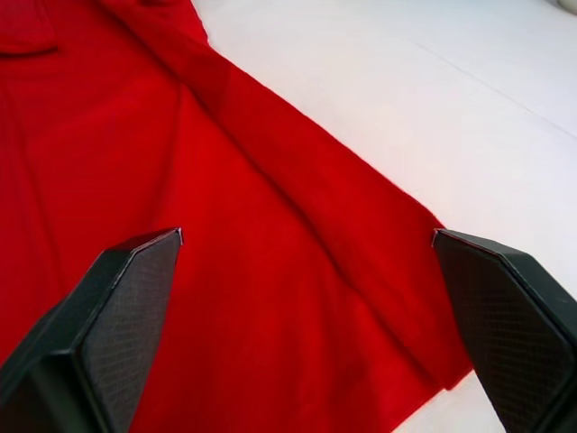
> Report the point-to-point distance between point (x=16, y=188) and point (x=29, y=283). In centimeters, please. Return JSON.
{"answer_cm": 5.6}
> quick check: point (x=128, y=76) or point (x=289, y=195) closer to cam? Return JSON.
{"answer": "point (x=289, y=195)"}
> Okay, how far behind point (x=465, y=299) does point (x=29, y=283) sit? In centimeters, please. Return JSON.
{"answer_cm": 5.6}
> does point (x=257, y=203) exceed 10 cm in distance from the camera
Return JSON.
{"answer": true}
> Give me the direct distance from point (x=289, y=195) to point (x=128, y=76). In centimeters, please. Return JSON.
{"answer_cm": 15.3}
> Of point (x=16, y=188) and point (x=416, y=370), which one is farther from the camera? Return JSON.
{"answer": "point (x=16, y=188)"}
